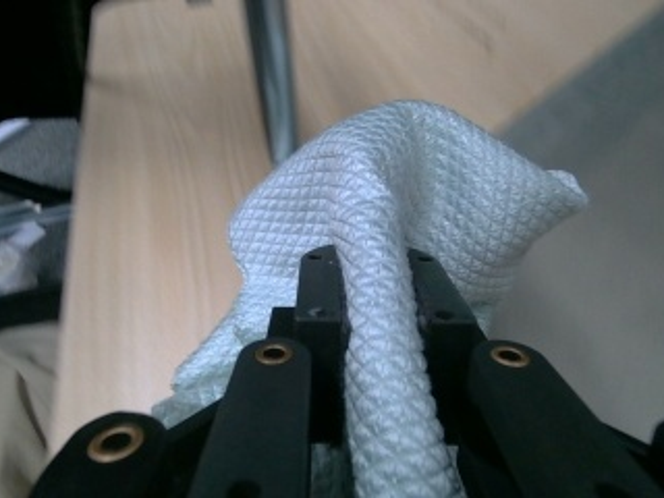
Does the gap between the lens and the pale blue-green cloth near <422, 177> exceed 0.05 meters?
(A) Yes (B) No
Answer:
(A) Yes
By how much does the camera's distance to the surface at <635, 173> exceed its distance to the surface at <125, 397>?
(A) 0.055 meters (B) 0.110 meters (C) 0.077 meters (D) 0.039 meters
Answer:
(A) 0.055 meters
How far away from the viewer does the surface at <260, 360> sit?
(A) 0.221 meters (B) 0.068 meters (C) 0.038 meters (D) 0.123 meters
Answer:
(B) 0.068 meters
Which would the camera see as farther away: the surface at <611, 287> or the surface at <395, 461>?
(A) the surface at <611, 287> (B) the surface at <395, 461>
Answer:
(A) the surface at <611, 287>
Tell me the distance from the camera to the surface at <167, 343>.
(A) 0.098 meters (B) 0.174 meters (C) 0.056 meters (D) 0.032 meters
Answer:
(B) 0.174 meters
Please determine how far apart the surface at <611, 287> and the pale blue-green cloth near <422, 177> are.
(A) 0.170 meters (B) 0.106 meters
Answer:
(B) 0.106 meters
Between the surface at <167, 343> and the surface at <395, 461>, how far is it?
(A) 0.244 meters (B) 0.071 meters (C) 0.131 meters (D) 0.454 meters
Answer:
(C) 0.131 meters
